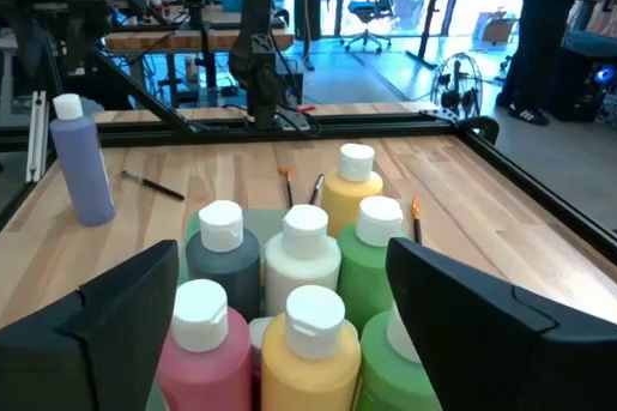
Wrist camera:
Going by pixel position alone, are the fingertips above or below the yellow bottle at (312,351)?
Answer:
above
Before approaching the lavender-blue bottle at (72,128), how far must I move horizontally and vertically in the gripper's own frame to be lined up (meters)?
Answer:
0.215 m left and 0.030 m down
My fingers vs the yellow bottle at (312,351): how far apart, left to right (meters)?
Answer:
0.015 m right
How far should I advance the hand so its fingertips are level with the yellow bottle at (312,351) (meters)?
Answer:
0.044 m
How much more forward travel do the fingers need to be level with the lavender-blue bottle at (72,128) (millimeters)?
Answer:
332 mm
